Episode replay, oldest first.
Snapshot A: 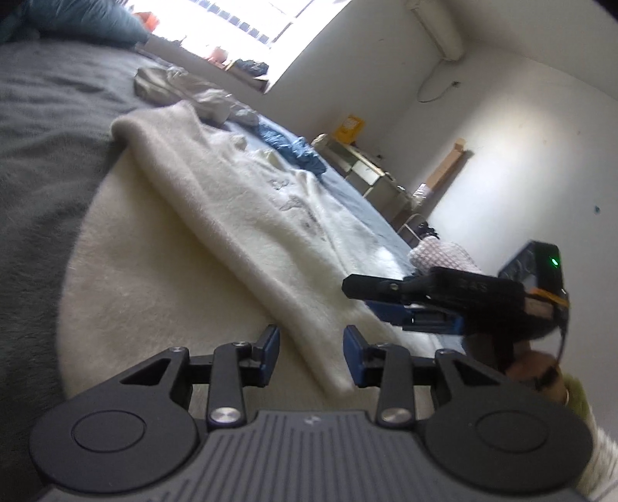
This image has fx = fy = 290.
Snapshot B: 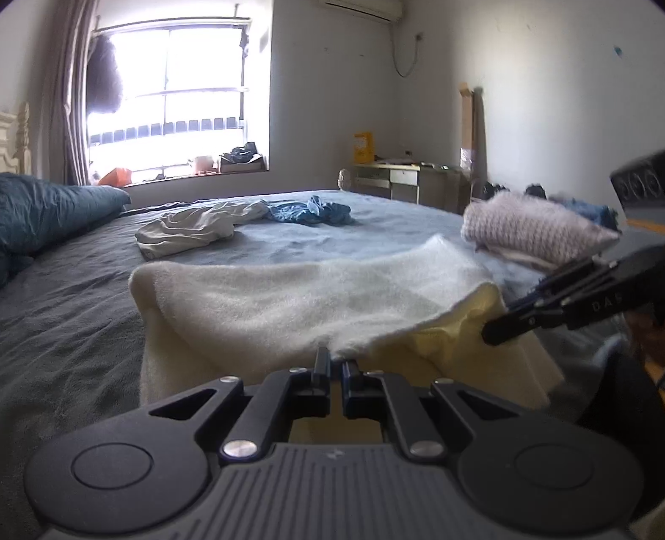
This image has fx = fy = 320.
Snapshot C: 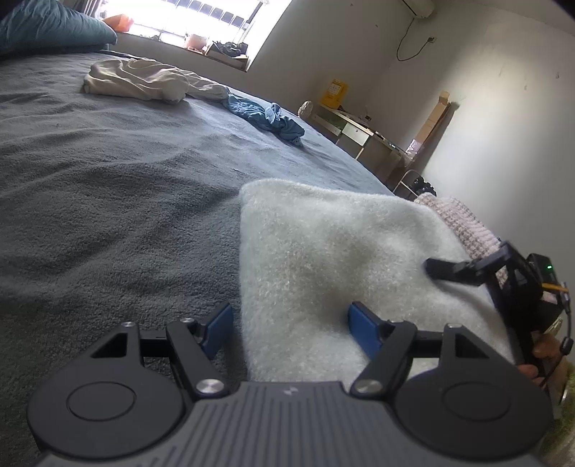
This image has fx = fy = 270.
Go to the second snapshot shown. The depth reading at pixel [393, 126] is one hundred three inches.
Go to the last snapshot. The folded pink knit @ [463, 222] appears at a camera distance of seventeen inches.
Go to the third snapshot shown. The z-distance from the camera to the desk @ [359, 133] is seventy-one inches.
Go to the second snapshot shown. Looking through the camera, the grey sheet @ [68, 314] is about fourteen inches away.
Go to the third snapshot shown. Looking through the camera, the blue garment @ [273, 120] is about twenty-six inches away.
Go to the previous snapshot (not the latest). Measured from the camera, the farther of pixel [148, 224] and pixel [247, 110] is pixel [247, 110].
